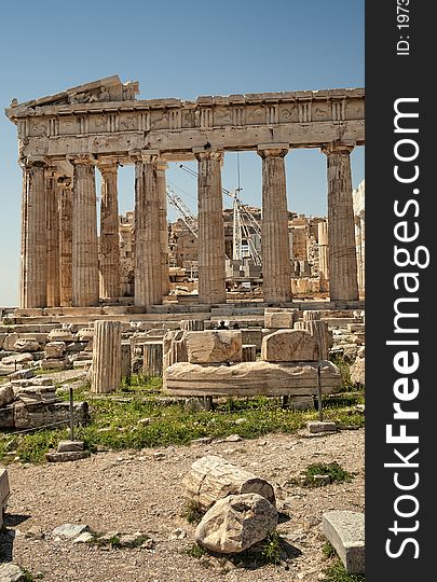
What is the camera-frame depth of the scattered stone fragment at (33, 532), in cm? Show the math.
Edge pixels: (24, 532), (44, 532)
Real span across the line of sight: about 21.6 cm
Apparent span = 44 - 24 = 20 px
Focal length: about 670 px
Depth = focal length * real span / apparent span = 670 * 21.6 / 20 = 723.6 cm
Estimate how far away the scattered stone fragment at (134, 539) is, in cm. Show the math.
Edge pixels: (119, 541), (150, 537)
Real span across the line of sight: about 31.8 cm
Apparent span = sqrt((150 - 119)^2 + (541 - 537)^2) = 31 px
Depth = focal length * real span / apparent span = 670 * 31.8 / 31 = 687.3 cm
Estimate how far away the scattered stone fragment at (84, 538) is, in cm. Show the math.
Edge pixels: (75, 538), (94, 538)
Real span across the line of sight: about 19.3 cm
Apparent span = 94 - 75 = 19 px
Depth = focal length * real span / apparent span = 670 * 19.3 / 19 = 680.6 cm
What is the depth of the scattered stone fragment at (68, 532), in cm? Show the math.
Edge pixels: (52, 531), (88, 531)
Real span across the line of sight: about 38.3 cm
Apparent span = 88 - 52 = 36 px
Depth = focal length * real span / apparent span = 670 * 38.3 / 36 = 712.8 cm
